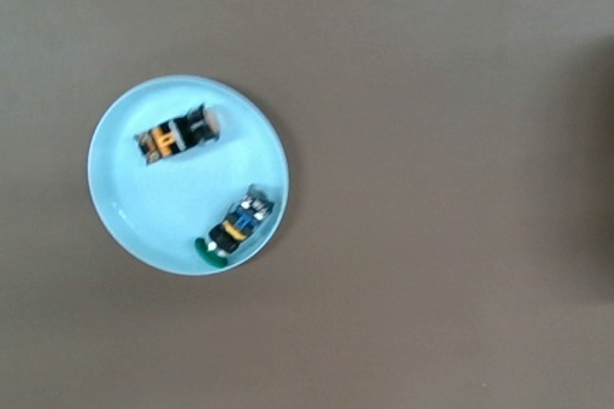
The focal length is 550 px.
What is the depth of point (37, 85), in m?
0.50
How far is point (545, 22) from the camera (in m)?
0.47
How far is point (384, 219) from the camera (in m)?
0.53
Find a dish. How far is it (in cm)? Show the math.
Pixel: (138, 210)
Edges: (88, 175), (288, 175)
Size in pixels = 288 - 88 = 200 px
Real size ≈ 18.6 cm
Depth = focal length · real size / size in pixels = 550 · 18.6 / 200 = 51.1 cm
